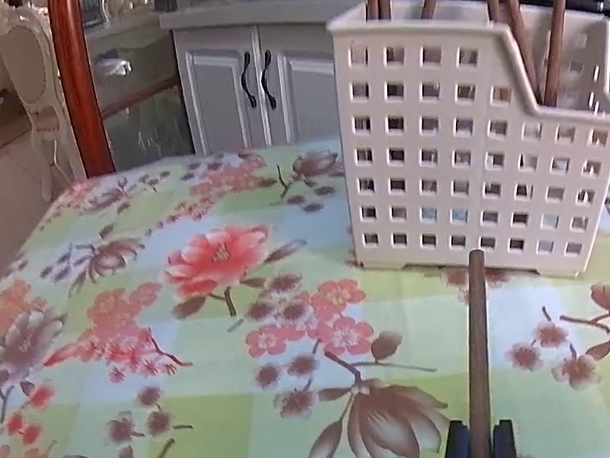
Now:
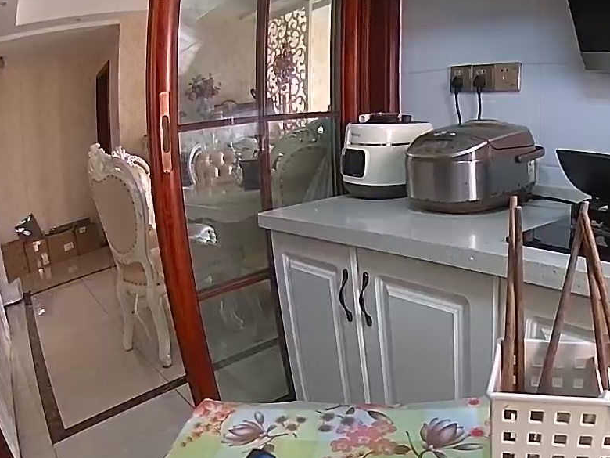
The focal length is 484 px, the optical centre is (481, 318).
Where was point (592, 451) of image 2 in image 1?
[477, 109]
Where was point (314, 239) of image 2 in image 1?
[215, 27]
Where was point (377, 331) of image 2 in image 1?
[281, 112]
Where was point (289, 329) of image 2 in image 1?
[195, 130]
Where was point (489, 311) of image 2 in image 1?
hidden
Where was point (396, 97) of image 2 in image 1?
out of view
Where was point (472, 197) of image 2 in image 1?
out of view
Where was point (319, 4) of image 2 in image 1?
out of view
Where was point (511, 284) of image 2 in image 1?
out of view
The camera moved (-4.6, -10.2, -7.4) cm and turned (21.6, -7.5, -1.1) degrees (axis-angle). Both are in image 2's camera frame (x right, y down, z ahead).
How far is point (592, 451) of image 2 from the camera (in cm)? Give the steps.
In image 1: (477, 109)
Lens distortion: too large to triangulate
Estimated depth ≈ 31.1 cm
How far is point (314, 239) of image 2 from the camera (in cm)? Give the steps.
In image 1: (215, 27)
Lens distortion: too large to triangulate
Estimated depth ≈ 113.3 cm
